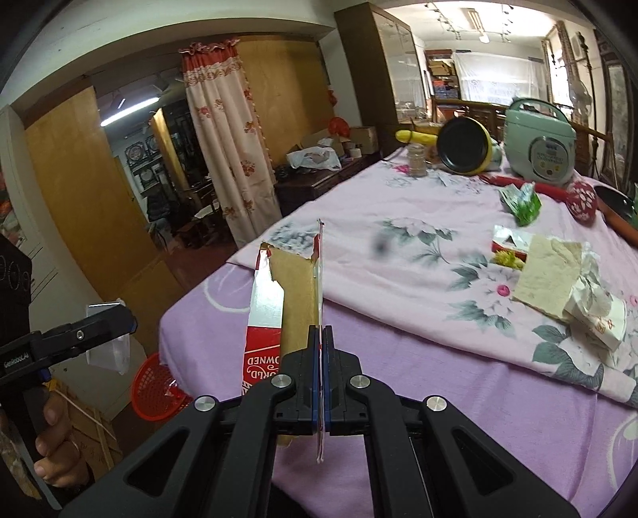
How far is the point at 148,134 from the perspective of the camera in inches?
121.27

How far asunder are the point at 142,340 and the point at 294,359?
1.80 metres

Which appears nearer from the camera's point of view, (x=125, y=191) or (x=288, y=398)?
(x=288, y=398)

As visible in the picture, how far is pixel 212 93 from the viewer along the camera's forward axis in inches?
48.93

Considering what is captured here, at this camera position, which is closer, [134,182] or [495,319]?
[495,319]

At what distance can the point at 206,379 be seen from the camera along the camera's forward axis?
0.22m

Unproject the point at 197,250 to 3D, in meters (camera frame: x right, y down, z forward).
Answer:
(-1.572, -0.274, 2.867)

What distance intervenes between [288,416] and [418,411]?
43mm

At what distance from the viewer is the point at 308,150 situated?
180.9cm

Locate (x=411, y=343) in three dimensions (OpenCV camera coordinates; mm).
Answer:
(84, 66, 208)

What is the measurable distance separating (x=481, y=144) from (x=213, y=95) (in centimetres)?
166.5

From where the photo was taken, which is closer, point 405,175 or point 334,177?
point 405,175

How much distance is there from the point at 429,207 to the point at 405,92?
8.719 feet

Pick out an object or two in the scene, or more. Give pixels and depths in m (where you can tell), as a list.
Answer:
- torn red carton (279, 315): 0.123 m
- rice cooker (538, 144)

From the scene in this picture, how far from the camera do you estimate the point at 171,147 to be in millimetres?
2778

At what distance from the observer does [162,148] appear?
279.9 cm

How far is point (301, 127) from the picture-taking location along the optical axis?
1.98 m

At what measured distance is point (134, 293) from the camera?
125.6cm
